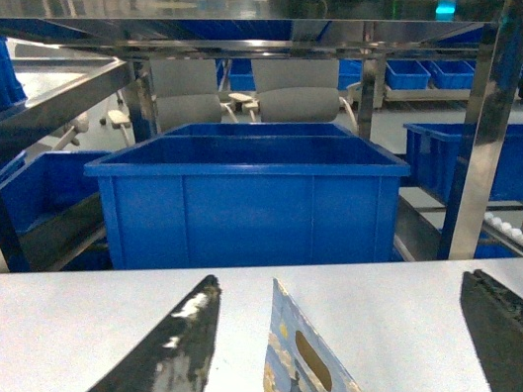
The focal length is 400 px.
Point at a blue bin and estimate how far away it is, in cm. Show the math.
Pixel: (191, 201)
Edges: (102, 203), (396, 197)
Size in pixels = √((396 - 102)² + (203 - 197)²) = 294 px
Actual size ≈ 43.2 cm
Depth = focal length · actual size / size in pixels = 400 · 43.2 / 294 = 58.8 cm
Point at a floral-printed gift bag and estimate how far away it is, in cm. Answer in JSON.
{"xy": [311, 391], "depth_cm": 26.0}
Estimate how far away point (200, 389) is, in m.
0.087
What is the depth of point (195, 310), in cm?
8.2
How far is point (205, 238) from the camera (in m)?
0.596
